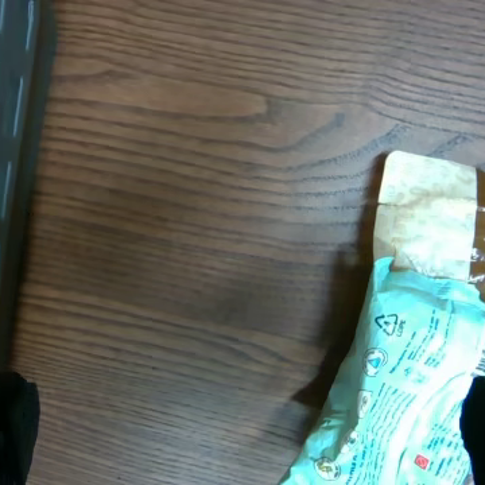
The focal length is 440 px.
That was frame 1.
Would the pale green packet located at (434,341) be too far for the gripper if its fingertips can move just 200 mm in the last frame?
no
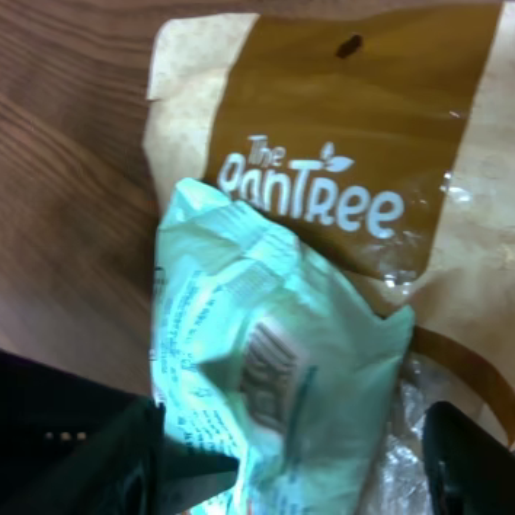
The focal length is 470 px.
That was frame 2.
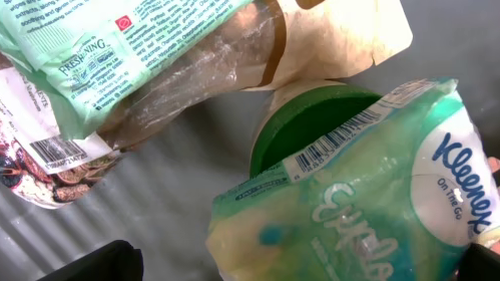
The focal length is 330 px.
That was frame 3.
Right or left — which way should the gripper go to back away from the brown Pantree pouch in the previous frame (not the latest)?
left
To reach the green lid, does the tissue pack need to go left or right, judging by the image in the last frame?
left
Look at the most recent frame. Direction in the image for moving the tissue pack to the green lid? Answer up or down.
up
